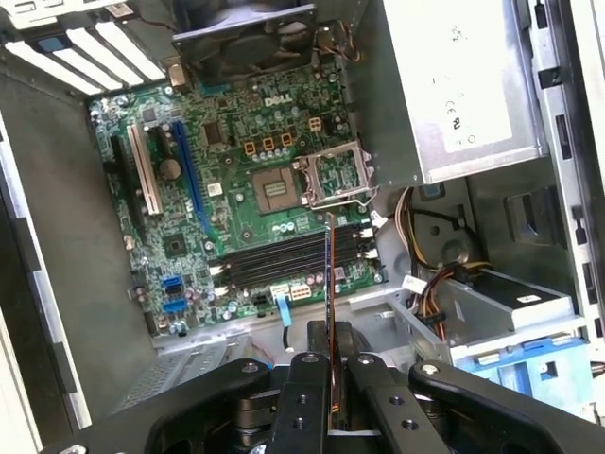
Of the surface at 479,290 and the surface at 285,127, the camera is farther from the surface at 285,127.
In the real scene, the motherboard seen at 237,189 and the surface at 285,127 are separated by 7.7 cm, point to point.
In this image, the depth of the motherboard seen at 237,189 is roughly 36.9 cm.
